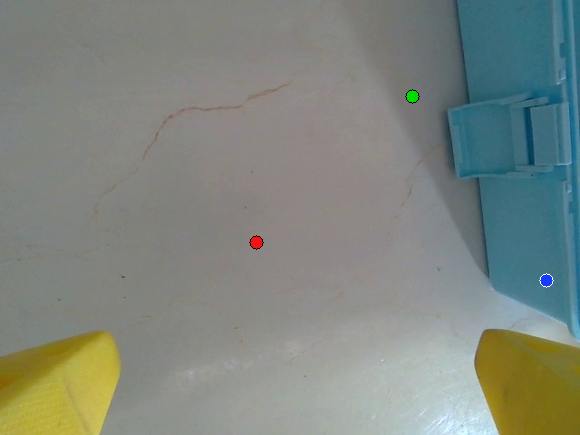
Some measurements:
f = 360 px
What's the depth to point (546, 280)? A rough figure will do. 22 cm
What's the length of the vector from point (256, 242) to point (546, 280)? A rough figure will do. 18 cm
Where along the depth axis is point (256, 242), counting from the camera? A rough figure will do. 21 cm
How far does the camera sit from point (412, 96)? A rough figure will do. 23 cm
